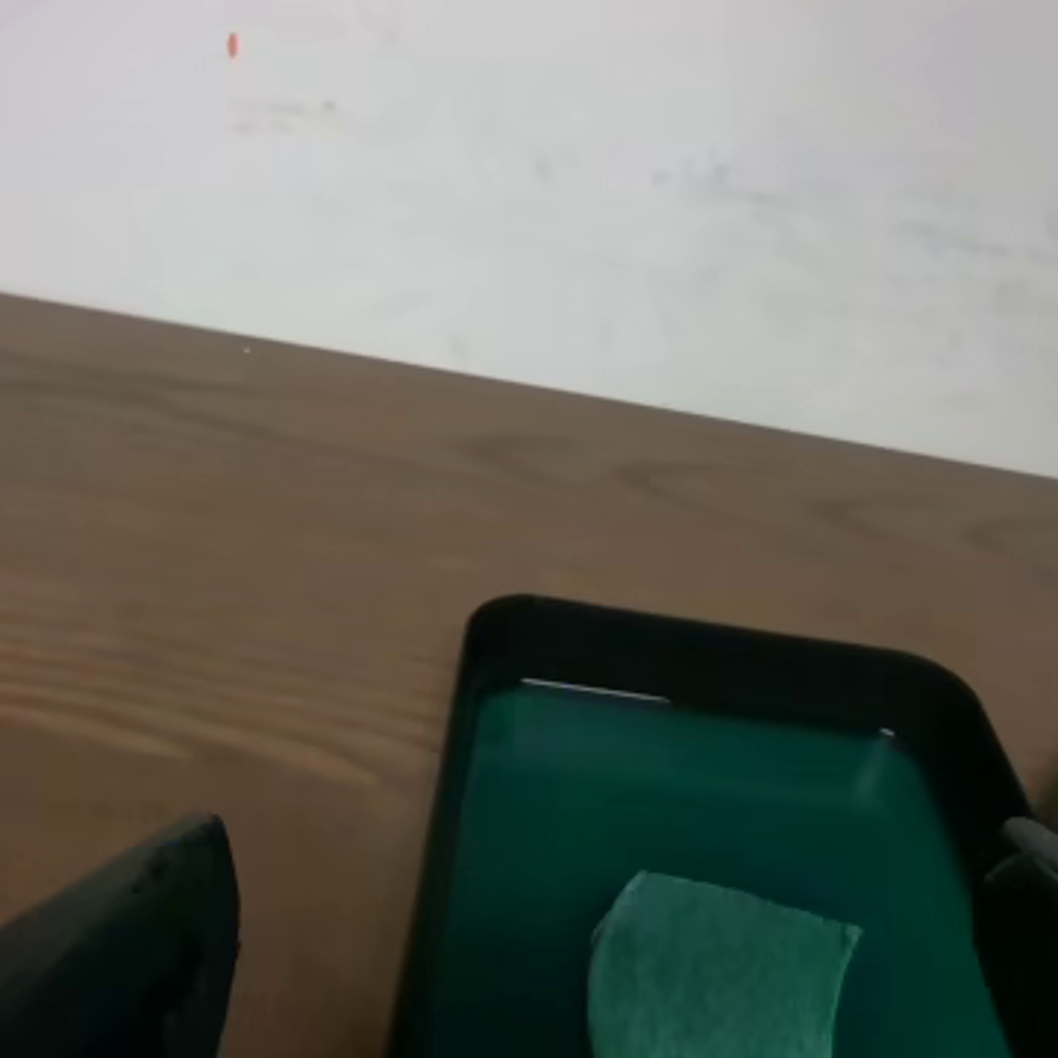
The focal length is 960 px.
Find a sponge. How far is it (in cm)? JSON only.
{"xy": [727, 965], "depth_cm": 24.3}
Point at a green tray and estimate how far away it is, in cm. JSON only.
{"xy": [689, 780], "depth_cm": 33.6}
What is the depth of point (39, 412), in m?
0.471
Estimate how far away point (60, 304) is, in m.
0.581
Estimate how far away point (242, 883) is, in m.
0.272
